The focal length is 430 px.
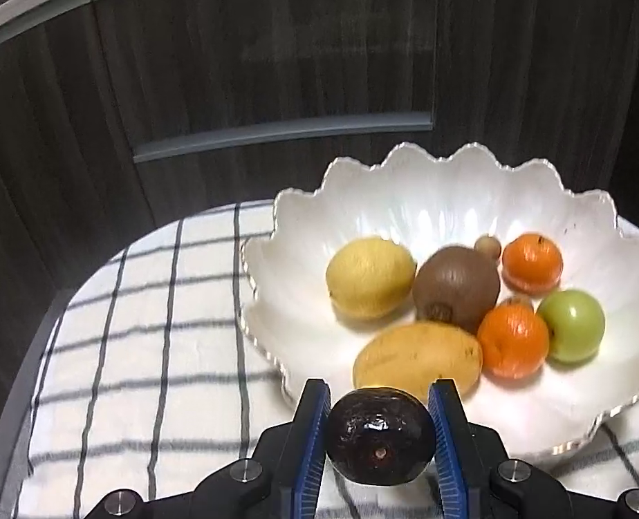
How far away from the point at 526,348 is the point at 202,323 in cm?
23.9

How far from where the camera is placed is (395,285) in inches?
10.68

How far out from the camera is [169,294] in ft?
1.180

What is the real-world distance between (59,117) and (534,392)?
91.3 cm

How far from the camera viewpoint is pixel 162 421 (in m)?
0.261

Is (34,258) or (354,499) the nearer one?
(354,499)

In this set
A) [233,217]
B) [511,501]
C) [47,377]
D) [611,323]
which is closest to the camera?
[511,501]

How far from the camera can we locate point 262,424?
254 millimetres

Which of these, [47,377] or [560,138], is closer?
[47,377]

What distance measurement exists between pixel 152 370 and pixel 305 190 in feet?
1.957

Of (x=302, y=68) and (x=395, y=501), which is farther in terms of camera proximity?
(x=302, y=68)

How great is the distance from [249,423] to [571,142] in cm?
81.9

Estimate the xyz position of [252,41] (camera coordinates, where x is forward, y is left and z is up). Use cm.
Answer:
(65.6, 12.5, 37.3)

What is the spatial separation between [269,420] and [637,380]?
221mm

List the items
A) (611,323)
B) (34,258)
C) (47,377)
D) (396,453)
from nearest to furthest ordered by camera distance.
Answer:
(396,453) → (611,323) → (47,377) → (34,258)

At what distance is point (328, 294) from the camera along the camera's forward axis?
28.8 cm

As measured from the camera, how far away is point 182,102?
72.6 centimetres

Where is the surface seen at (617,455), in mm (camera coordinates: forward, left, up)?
(194, -180, -120)

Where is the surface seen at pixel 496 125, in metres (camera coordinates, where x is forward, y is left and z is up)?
(0.738, -0.333, 0.263)

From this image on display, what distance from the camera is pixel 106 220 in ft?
2.917

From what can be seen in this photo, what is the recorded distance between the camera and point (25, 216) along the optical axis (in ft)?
2.855

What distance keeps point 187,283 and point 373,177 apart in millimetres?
188

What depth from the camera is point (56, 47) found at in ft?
2.052
